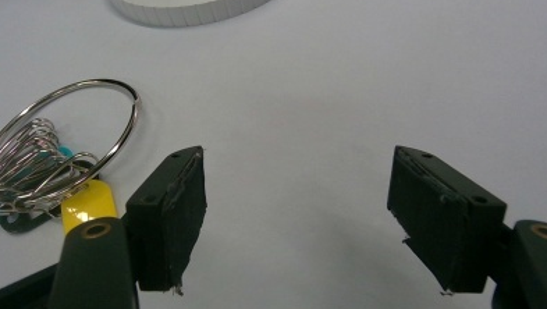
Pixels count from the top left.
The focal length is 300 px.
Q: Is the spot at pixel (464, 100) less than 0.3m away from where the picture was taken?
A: yep
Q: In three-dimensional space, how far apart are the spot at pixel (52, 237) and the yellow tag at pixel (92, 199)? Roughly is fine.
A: 0.03m
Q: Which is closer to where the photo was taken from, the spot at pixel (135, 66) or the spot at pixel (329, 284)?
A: the spot at pixel (329, 284)
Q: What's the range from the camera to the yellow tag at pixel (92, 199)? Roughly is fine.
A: 0.14m
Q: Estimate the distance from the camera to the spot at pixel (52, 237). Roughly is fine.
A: 0.14m
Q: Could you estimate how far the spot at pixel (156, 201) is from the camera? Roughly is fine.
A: 0.07m
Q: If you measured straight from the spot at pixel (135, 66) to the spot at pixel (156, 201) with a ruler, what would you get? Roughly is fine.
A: 0.17m
